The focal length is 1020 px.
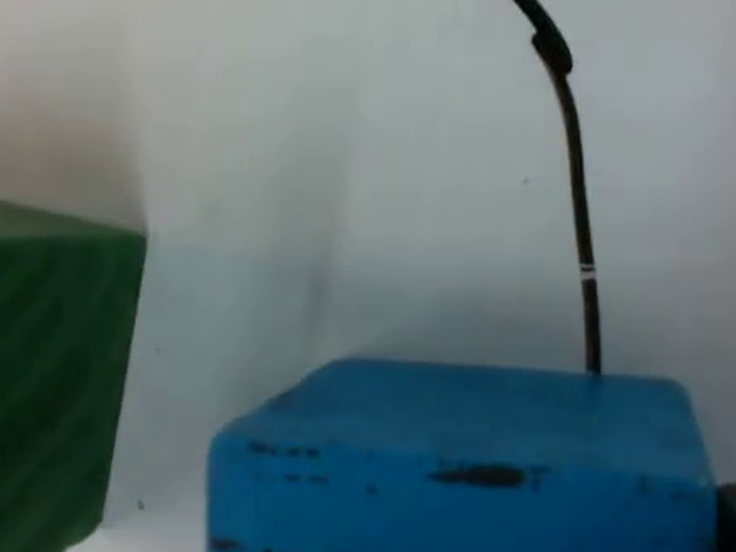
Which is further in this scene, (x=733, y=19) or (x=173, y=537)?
(x=173, y=537)

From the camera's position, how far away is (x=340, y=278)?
15.7 centimetres

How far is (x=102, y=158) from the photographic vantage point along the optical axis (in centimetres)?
16.7

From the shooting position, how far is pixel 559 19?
14.7 cm

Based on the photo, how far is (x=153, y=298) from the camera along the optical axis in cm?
16.6

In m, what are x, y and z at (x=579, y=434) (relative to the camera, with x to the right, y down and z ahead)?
(0.024, 0.018, 0.114)

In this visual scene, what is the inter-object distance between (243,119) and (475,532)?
0.082 meters

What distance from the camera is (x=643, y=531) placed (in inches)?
3.89

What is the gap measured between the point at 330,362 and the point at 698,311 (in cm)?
5.5

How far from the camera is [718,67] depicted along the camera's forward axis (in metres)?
0.141

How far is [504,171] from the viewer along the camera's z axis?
149mm

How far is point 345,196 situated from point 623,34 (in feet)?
0.153

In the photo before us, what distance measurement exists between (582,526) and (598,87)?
0.070 meters

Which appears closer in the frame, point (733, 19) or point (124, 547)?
point (733, 19)

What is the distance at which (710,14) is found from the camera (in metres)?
0.141

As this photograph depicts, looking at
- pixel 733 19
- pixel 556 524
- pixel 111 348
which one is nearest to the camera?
pixel 556 524

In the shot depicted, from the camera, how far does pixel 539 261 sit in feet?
0.488

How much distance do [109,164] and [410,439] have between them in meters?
0.082

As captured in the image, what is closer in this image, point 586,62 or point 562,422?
point 562,422

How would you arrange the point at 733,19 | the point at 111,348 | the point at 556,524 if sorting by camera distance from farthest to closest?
the point at 111,348 > the point at 733,19 > the point at 556,524

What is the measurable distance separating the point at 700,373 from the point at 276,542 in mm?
68

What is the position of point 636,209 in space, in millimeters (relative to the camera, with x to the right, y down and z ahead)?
(38, -9, 145)

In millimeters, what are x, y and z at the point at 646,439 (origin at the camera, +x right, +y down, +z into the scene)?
(31, 18, 112)
